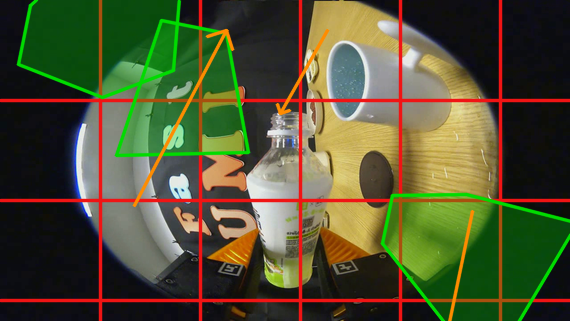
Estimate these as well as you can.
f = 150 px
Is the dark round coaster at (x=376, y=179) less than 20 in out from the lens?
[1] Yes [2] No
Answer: 1
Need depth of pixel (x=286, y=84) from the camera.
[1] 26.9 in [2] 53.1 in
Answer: 1
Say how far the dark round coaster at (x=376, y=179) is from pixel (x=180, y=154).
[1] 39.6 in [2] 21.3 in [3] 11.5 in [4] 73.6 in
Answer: 1
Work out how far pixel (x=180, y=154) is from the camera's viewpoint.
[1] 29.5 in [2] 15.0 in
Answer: 1
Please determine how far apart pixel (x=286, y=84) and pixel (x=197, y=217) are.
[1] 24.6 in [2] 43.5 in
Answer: 2
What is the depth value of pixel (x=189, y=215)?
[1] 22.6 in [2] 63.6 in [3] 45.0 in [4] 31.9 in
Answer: 4
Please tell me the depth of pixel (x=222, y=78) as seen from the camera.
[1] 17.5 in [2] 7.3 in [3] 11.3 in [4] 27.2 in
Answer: 4
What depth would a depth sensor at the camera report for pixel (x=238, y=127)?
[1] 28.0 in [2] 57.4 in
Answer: 1
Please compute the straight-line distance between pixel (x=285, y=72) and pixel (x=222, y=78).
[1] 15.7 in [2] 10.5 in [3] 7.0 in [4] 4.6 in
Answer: 1
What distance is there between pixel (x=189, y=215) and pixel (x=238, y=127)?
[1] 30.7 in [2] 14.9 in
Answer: 1
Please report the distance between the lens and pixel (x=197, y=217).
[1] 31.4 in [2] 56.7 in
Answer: 1
